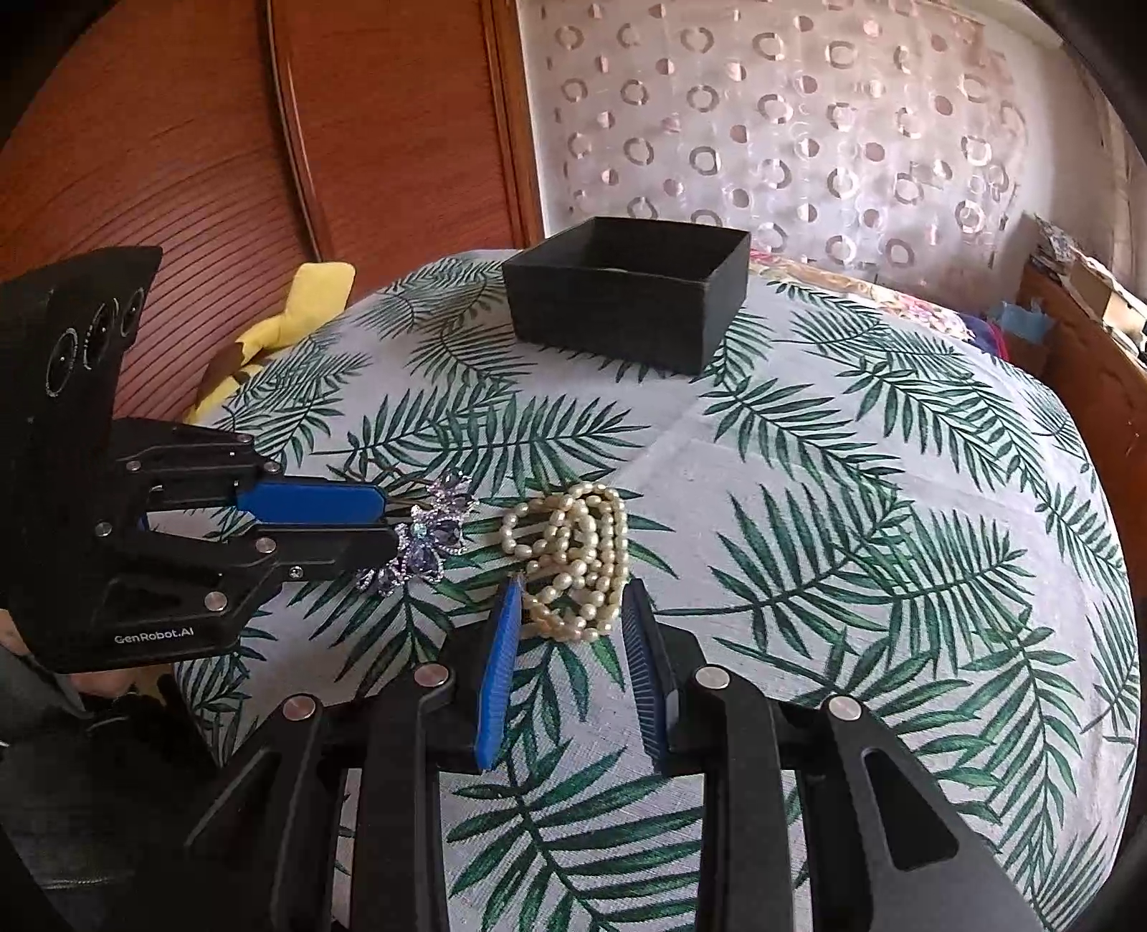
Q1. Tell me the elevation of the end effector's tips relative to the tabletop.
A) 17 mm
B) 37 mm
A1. A

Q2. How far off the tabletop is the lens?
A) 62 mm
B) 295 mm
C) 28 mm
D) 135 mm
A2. D

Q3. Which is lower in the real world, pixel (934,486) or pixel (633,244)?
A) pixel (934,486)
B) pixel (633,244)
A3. A

